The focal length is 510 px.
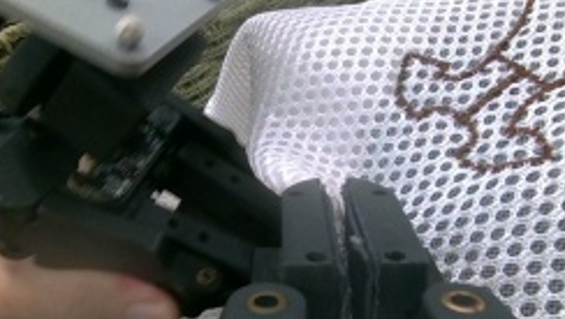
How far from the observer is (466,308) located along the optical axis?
7.0 centimetres

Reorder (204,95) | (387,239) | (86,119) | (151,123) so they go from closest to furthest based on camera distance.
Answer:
(387,239) → (86,119) → (151,123) → (204,95)

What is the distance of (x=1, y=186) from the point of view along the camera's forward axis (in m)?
0.133

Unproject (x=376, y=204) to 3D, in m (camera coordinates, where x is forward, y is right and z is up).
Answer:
(0.096, 0.018, -0.009)

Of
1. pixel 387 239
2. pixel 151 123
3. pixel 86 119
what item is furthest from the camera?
pixel 151 123

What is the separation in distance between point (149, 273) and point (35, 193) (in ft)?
0.123

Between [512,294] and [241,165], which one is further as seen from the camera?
[241,165]

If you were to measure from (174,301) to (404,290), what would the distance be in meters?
0.089

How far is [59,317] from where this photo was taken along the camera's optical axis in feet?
0.480

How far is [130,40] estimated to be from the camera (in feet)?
0.339

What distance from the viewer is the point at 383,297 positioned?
0.254ft

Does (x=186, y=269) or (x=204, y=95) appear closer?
(x=186, y=269)

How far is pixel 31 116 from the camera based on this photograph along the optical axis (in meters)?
0.138

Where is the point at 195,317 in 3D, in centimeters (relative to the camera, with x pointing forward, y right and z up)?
(15.4, -2.7, -4.9)

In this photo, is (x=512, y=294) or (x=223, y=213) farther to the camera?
(x=223, y=213)

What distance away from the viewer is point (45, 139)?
5.59 inches

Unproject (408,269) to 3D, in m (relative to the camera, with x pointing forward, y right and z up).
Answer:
(0.077, 0.020, -0.017)

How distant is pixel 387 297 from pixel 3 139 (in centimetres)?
11.7

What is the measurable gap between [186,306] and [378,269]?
87 mm

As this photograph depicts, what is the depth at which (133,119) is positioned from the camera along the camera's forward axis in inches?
4.81

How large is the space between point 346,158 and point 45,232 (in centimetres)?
8.9

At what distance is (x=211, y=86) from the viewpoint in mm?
346
